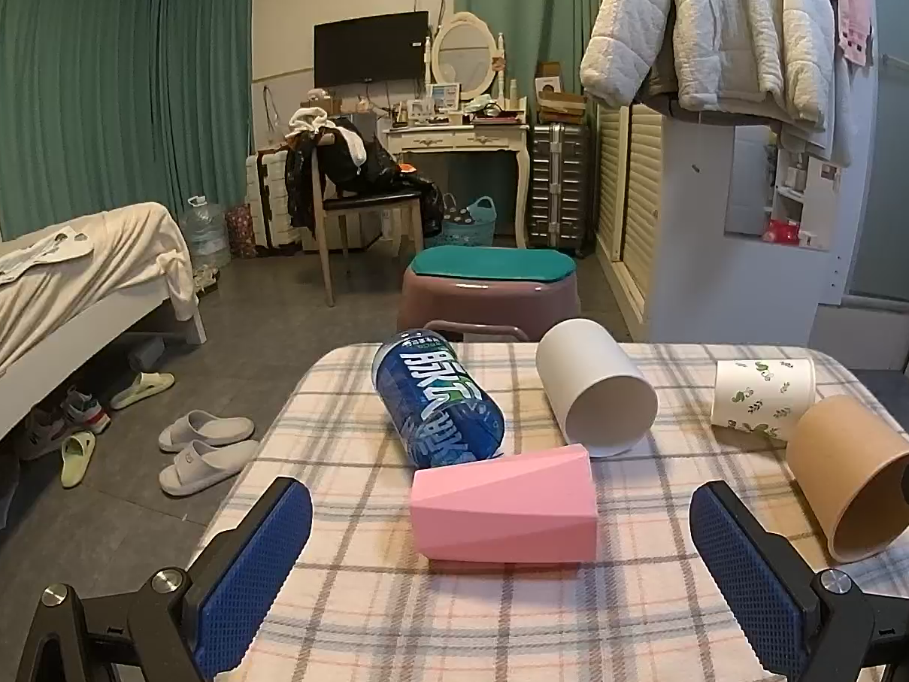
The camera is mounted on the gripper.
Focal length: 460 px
I want to know how far the blue can at (x=438, y=405) is from the camera.
a. 0.13 m
b. 0.28 m
Answer: b
Tell me how wide the white cup at (x=596, y=398) is.
a. 0.04 m
b. 0.07 m
Answer: b
how far is the plaid-covered table at (x=517, y=650) from the green cushion at (x=492, y=265) in real life
a. 0.73 m
b. 1.07 m
Answer: a
Which is nearer to us in this shot, the plaid-covered table at (x=517, y=650) or the green cushion at (x=492, y=265)?
a. the plaid-covered table
b. the green cushion
Answer: a
Depth-wise, which is further back, the pink faceted cup at (x=506, y=508) or the leaf-print cup at (x=763, y=398)?
a. the pink faceted cup
b. the leaf-print cup
Answer: b
